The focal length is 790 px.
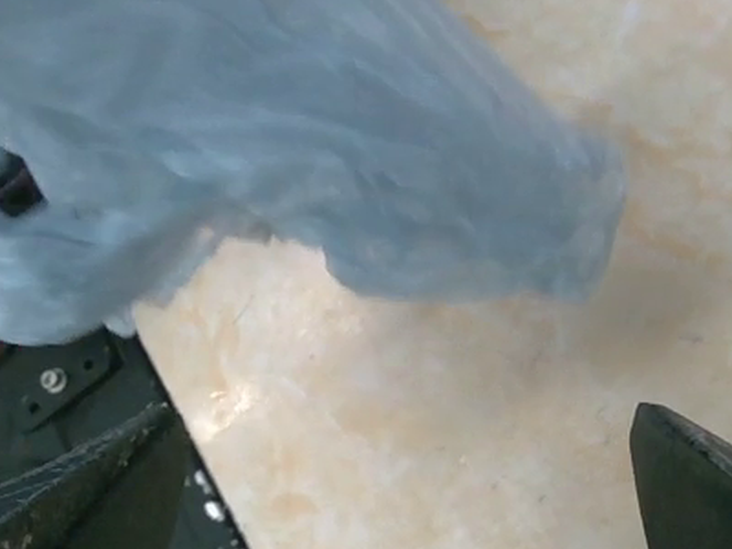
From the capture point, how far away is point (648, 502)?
0.136 m

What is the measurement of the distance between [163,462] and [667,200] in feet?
0.954

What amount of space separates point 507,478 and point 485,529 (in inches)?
0.99

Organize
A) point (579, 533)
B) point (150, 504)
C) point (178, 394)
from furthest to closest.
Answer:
point (178, 394), point (579, 533), point (150, 504)

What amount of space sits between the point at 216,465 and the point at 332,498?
67 mm

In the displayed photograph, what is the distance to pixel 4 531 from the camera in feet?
0.291

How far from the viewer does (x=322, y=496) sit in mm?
383

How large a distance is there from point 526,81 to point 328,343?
0.167 meters

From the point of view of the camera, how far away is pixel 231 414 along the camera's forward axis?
41.4 cm

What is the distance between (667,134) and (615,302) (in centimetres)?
8.6

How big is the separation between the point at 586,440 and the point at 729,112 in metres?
0.167

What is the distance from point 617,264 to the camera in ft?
1.186

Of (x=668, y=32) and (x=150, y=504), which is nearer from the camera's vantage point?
(x=150, y=504)

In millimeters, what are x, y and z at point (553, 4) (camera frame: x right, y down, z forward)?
(98, -140, 411)

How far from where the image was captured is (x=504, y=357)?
1.212 feet

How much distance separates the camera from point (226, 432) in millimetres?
413

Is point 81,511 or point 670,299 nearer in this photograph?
point 81,511

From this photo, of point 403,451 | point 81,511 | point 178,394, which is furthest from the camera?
point 178,394

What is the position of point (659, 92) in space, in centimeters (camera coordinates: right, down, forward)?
(14.3, -8.8, 37.7)

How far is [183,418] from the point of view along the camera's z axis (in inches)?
16.69

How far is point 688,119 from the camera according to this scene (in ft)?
1.206

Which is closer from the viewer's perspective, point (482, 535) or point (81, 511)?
point (81, 511)

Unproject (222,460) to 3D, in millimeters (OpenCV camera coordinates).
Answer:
(-73, 96, 409)
